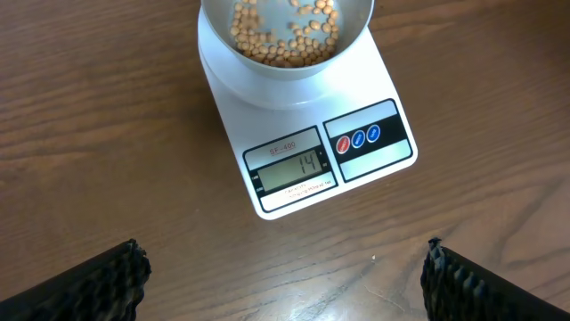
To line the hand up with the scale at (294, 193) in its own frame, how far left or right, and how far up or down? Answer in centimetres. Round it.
1 centimetre right, then 6 centimetres down
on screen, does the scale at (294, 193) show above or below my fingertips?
above
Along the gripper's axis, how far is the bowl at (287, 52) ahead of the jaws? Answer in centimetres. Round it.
17 centimetres
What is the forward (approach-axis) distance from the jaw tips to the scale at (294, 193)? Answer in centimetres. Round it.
14 centimetres
